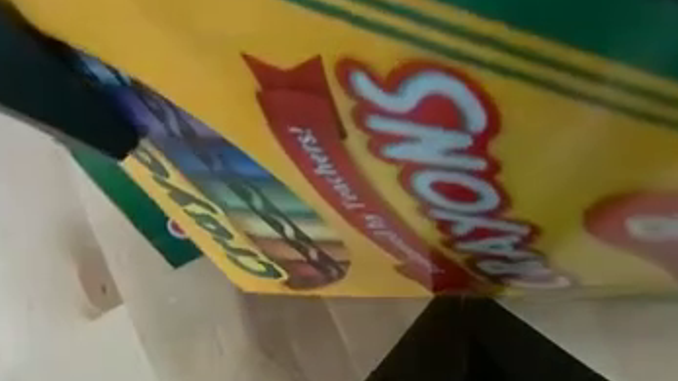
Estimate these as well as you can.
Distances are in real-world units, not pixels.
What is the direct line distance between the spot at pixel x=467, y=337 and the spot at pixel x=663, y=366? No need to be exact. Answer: 4 cm.
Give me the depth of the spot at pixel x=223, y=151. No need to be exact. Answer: 8 cm.
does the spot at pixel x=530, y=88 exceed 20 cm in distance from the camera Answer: No.
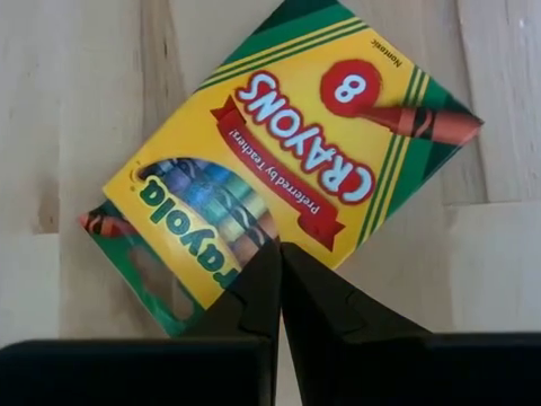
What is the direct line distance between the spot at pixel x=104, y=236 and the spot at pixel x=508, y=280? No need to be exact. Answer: 12 cm.
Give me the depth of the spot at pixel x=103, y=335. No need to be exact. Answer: 12 cm.
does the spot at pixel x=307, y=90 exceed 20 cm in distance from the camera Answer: No.
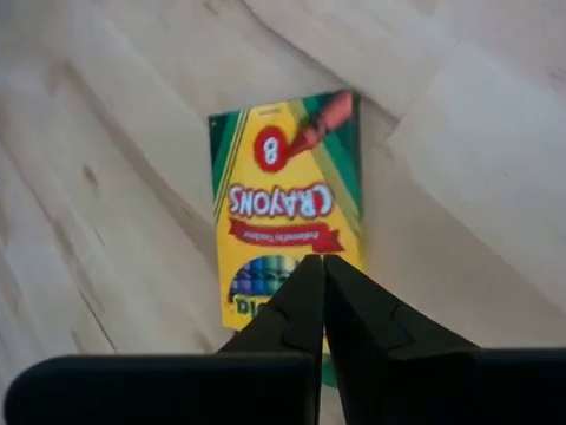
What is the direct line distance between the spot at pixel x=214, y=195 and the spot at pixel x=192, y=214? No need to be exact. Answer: 3 cm.
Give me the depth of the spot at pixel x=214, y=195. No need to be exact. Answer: 17 cm.
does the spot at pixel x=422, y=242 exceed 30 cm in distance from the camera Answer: No.
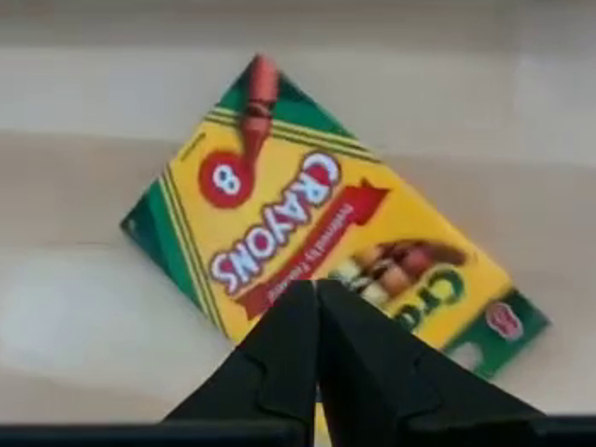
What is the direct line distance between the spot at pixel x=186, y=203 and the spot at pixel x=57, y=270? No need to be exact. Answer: 6 cm.
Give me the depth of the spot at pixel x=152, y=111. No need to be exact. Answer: 18 cm.
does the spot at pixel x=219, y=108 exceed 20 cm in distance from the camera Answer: No.
